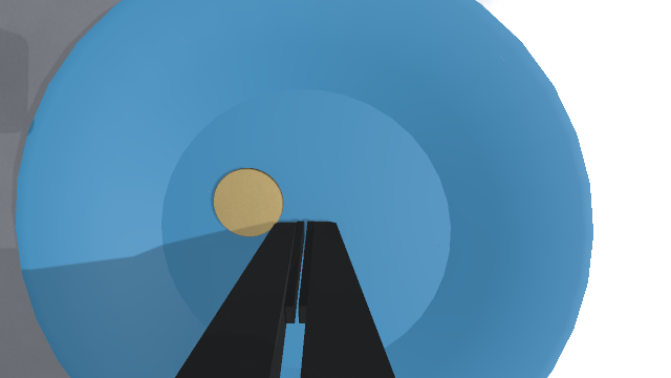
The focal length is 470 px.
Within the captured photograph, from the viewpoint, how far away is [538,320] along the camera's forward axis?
138 millimetres

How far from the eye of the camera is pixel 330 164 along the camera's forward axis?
0.476ft

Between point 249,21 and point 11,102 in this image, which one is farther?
point 11,102

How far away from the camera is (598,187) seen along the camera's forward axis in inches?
5.81

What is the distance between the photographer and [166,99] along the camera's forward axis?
137 mm

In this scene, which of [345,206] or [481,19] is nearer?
[481,19]

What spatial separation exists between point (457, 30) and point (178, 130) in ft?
0.282

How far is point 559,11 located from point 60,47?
0.152 m

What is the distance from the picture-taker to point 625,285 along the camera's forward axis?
154 mm

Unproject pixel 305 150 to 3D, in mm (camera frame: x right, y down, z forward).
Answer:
(-9, -12, 144)

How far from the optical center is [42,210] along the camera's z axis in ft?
0.446

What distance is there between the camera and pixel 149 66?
13.1 cm

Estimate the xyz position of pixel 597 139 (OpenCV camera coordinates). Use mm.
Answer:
(81, -15, 145)

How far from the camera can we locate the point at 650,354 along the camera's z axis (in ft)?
0.518

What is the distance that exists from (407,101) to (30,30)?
118 mm

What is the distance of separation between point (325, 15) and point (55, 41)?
0.283ft

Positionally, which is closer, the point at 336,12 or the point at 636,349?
the point at 336,12
